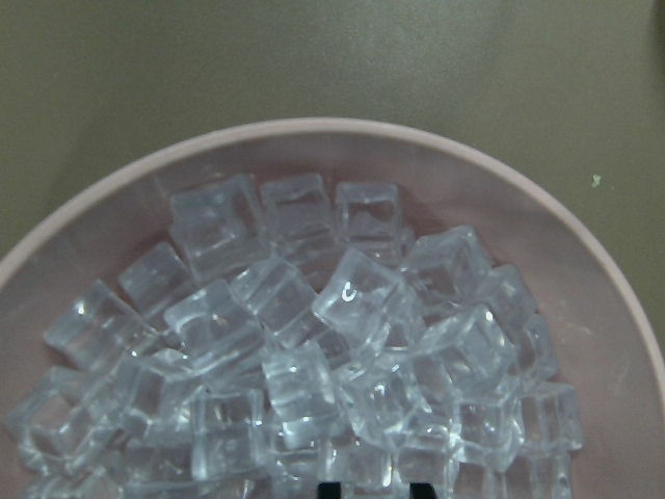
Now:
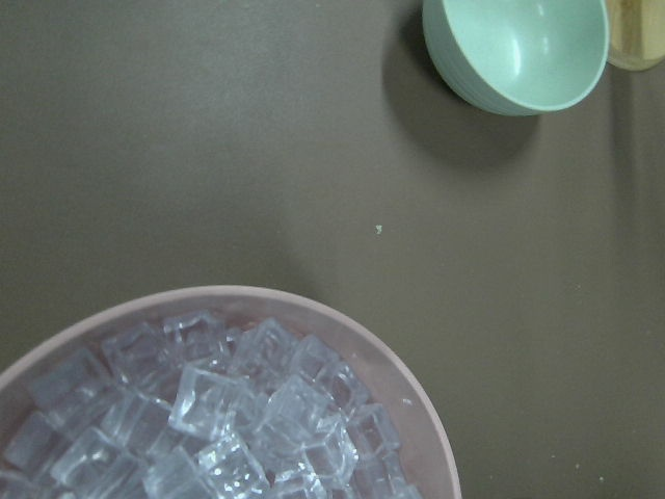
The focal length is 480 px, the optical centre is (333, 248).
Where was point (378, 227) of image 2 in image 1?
[596, 177]
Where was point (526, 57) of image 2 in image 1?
out of view
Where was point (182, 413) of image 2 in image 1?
[329, 302]
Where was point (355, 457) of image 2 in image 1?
[521, 441]
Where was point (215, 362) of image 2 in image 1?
[378, 255]
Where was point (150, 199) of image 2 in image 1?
[342, 57]
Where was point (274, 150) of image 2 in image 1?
[499, 42]
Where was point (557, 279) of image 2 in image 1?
out of view
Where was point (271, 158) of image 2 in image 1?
[492, 51]
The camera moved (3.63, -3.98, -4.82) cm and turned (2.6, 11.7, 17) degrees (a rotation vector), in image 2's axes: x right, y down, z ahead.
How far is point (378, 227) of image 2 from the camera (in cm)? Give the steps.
In image 1: (596, 177)
Lens distortion: small
With the camera's turn undone = (596, 177) rotated by (-2.6, -11.7, -17) degrees = (454, 150)
Shift in y = 150 - 227 = -77 px
Pixels from centre = 150 - 248 = -98 px
Depth = (focal length * move down - pixels from centre * move ahead) / shift = (480 * (-3.98) - (-98) * (-4.82)) / (-77) = (-1910.4 - 472.36) / (-77) = -2382.76 / (-77) = 30.9 cm
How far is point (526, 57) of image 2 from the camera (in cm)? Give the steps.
In image 1: out of view, so can't triangulate
Depth ≈ 35.4 cm
